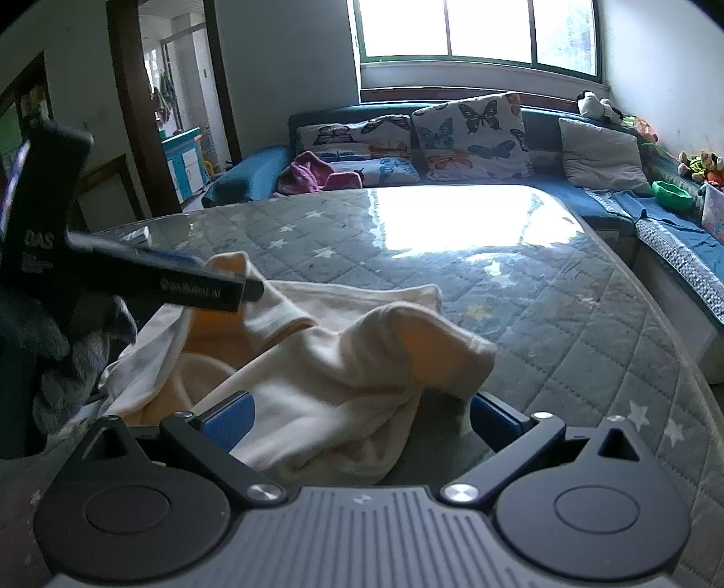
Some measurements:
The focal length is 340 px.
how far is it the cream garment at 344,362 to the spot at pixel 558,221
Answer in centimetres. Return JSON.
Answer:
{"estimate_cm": 38.8}
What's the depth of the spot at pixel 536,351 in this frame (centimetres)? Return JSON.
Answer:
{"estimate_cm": 23.8}
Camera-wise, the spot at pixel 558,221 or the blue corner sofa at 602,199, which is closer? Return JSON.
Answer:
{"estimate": "spot at pixel 558,221"}
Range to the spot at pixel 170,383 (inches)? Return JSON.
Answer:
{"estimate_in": 7.8}
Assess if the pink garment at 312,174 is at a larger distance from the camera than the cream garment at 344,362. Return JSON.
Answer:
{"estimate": true}
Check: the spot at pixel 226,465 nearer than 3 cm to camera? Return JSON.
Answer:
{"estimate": false}
